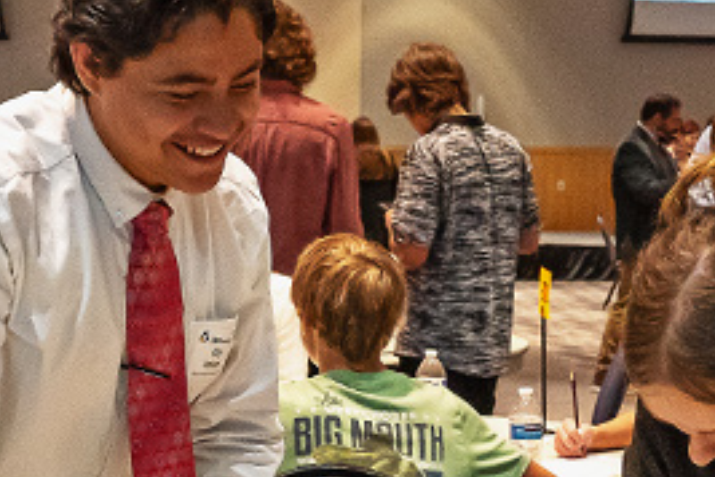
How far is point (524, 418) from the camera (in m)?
4.096
